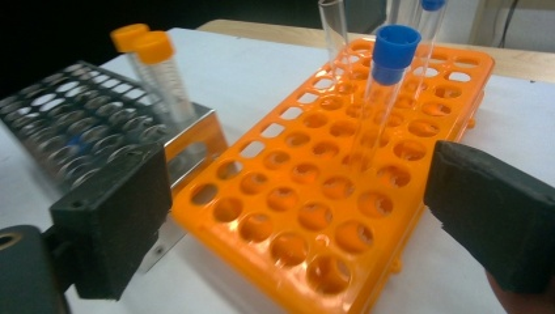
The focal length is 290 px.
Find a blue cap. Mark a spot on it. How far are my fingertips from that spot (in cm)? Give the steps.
Where the fingertips would meet: pixel (299, 173), depth ≈ 11.2 cm
Blue cap: pixel (398, 37), depth ≈ 11.1 cm
Ahead = object depth − fingertip depth = 11.1 − 11.2 = -0.1 cm
Right of the fingertips ≈ 3.9 cm
Down from the fingertips ≈ -5.4 cm
Distance = √(ahead² + right² + down²) = √((-0.1)² + 3.9² + (-5.4)²) = 6.7 cm
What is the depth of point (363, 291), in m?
0.119
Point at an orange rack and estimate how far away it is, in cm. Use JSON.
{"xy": [309, 225], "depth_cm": 14.8}
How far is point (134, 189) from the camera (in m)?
0.075
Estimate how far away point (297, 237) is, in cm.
14.3
